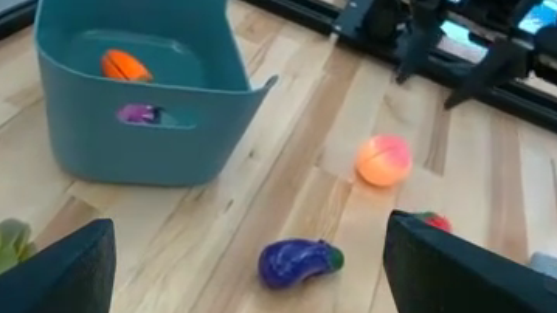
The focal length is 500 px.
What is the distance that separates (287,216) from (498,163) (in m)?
0.32

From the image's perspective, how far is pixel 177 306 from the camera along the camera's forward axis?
0.35 m

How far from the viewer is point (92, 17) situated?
54.9 centimetres

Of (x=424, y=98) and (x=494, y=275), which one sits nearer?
(x=494, y=275)

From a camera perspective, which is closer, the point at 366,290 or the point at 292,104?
the point at 366,290

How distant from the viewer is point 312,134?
56.6 cm

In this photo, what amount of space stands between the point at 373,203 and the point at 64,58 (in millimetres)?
352

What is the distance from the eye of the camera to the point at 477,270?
0.08m

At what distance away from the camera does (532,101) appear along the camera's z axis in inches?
30.21

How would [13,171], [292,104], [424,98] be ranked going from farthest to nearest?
[424,98], [292,104], [13,171]

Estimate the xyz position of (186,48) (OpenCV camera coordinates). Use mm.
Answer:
(-110, -129, 589)

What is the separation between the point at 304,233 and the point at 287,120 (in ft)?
0.54

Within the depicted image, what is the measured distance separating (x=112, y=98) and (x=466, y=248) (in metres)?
0.29

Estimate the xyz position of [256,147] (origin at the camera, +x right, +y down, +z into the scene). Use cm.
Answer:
(-2.4, -0.9, 51.6)

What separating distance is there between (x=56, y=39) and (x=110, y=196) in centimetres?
20.2

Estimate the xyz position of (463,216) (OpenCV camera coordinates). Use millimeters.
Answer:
(183, 60, 542)

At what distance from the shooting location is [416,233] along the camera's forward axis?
9.8cm

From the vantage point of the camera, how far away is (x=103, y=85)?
0.32m

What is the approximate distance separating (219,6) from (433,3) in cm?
21.7

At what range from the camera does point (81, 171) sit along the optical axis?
0.40 meters

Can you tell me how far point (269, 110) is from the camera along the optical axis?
0.57 metres

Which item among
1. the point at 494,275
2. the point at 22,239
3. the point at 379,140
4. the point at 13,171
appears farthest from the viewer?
the point at 379,140

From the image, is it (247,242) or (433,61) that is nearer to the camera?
(247,242)
